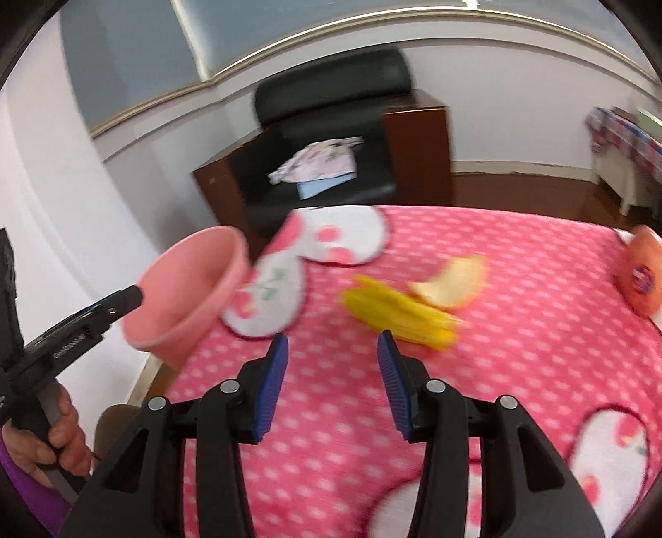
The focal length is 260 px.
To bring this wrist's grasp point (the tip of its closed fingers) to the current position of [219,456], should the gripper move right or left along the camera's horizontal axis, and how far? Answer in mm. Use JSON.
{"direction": "left", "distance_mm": 29}

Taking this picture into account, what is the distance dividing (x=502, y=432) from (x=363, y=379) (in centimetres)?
13.4

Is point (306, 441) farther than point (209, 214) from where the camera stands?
No

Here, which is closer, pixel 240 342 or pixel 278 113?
pixel 240 342

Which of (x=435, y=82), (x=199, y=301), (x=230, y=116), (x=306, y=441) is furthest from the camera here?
(x=230, y=116)

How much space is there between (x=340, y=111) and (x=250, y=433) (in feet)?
4.057

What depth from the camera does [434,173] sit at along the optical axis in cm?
65.4

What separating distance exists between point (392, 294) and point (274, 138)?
1.116 metres

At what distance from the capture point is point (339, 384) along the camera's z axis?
181 millimetres

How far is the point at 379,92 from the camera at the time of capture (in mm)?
938

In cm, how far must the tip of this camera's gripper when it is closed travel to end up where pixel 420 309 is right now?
7.2

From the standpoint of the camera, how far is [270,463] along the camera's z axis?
0.144 meters

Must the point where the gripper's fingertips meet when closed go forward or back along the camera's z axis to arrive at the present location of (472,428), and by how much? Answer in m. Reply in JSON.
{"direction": "back", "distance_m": 0.068}

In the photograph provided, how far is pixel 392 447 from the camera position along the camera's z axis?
0.135 m

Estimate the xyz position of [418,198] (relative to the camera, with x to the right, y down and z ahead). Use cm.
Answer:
(26.3, -22.5, 72.5)

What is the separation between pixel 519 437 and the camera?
4.9 cm

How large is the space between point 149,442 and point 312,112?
1.310m

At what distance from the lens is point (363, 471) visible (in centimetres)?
12.7

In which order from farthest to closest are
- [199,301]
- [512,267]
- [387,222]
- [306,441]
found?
[199,301] > [387,222] > [512,267] > [306,441]

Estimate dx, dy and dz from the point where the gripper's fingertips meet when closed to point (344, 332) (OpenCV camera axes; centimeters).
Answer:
(1.0, 1.4, 8.4)

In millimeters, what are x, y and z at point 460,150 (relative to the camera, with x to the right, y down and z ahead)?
(743, -705, 1220)

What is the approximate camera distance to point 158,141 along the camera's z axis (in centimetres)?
94.4

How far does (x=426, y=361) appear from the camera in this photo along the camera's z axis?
172 millimetres

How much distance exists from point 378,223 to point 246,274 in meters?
0.171

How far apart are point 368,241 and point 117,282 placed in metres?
0.903

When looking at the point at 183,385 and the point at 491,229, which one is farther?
the point at 491,229

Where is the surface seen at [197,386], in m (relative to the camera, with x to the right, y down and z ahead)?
(-0.129, 0.109, 0.202)
